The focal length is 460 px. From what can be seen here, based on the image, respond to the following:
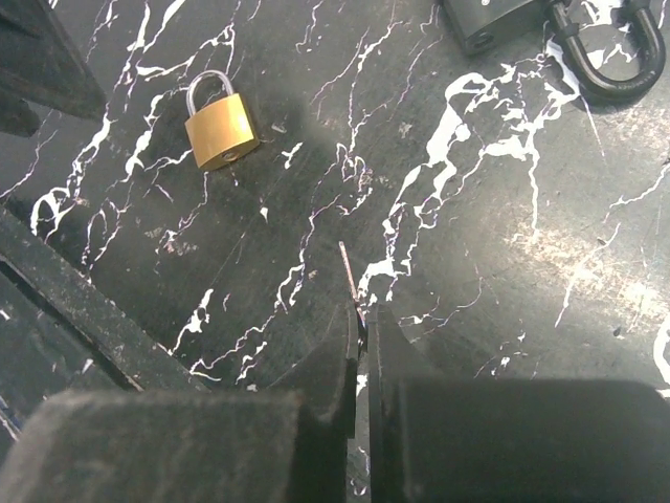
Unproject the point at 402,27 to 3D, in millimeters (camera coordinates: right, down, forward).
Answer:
(36, -119, 239)

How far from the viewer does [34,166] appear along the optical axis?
0.317 m

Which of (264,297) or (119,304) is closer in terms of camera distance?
(264,297)

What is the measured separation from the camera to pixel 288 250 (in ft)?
0.805

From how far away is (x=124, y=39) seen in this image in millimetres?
304

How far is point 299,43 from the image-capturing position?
259 mm

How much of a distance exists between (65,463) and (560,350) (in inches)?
7.99

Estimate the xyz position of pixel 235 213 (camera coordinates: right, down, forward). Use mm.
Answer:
(-55, -21, 259)

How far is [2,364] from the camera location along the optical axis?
306 mm

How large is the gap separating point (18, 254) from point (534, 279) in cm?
32.1

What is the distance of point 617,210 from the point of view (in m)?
0.193

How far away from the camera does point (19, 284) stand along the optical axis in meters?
0.313

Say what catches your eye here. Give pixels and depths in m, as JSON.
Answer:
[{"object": "key", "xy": [348, 268], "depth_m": 0.230}, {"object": "small brass padlock", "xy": [218, 127], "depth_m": 0.254}, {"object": "black padlock", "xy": [597, 41], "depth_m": 0.204}]

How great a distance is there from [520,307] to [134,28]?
29.0cm

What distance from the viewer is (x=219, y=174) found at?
10.48 inches

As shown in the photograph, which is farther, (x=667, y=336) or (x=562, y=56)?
(x=562, y=56)

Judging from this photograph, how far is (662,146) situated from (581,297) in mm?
76

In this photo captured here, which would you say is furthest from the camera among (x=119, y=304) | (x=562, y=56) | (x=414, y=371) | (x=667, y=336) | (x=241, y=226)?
(x=119, y=304)
